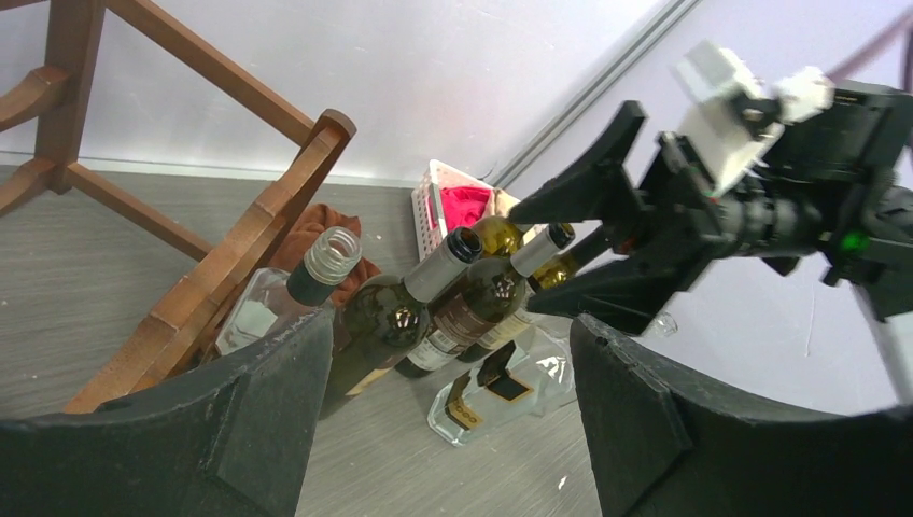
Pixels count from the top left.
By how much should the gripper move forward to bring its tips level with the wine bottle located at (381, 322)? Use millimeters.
The wine bottle located at (381, 322): 128 millimeters.
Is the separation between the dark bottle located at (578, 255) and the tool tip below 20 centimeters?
no
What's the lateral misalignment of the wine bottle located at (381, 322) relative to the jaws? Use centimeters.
Should be 5.9 centimeters to the left.
